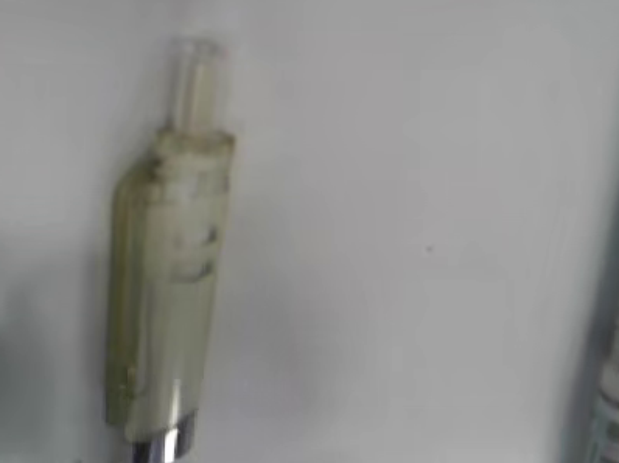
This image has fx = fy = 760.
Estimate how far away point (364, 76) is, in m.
0.105
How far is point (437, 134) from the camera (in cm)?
11.0
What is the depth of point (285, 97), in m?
0.105
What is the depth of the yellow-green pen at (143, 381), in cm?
11.8
